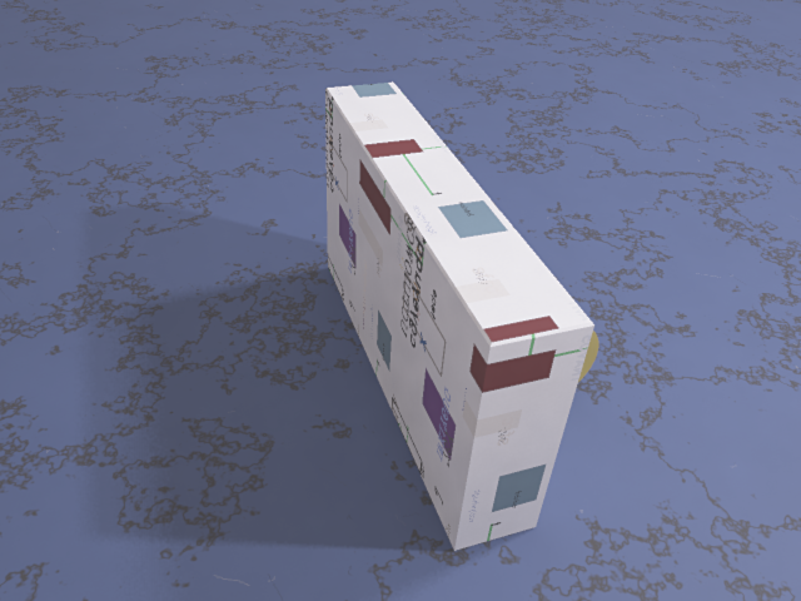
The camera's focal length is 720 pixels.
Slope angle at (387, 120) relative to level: 0 deg
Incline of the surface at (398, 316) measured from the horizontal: 90 deg
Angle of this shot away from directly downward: 51 deg
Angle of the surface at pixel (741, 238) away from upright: 90 deg
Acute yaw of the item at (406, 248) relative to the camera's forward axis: 22 deg
